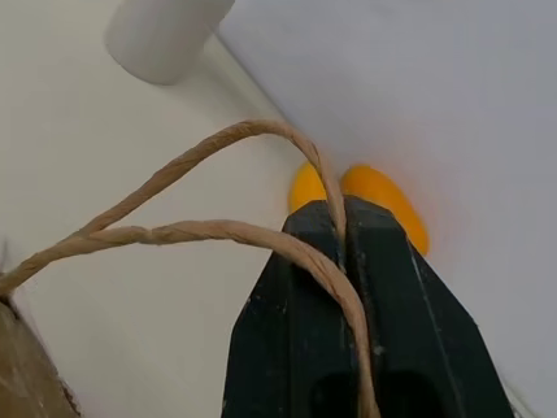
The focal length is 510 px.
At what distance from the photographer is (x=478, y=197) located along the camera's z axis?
507 millimetres

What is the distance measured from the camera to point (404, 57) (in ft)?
1.612

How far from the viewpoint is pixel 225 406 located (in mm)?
60

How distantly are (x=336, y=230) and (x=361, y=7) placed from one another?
0.468 m

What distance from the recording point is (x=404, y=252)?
73 millimetres

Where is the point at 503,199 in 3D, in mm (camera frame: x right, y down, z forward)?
(219, -10, 496)

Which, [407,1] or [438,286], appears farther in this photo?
[407,1]

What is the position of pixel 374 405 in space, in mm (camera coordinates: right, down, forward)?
(11, 23, 62)

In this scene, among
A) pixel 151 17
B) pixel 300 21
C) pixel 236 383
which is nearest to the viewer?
pixel 236 383

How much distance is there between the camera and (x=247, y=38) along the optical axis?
1.873 ft

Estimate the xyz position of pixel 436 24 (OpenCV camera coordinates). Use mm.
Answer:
(149, -173, 465)

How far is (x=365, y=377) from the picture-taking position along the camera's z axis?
0.062 meters

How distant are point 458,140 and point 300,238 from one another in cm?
46.3

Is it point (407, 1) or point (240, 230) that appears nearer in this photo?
point (240, 230)

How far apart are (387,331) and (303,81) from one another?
0.516 m

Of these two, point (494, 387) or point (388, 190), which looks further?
point (388, 190)

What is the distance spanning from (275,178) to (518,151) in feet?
0.755

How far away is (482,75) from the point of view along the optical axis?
0.465 m

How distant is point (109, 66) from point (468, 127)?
0.336 metres

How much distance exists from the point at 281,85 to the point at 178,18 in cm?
18.1

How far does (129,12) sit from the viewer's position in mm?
422

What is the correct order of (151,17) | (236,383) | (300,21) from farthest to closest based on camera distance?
(300,21) > (151,17) > (236,383)

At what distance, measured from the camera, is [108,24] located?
46.5cm
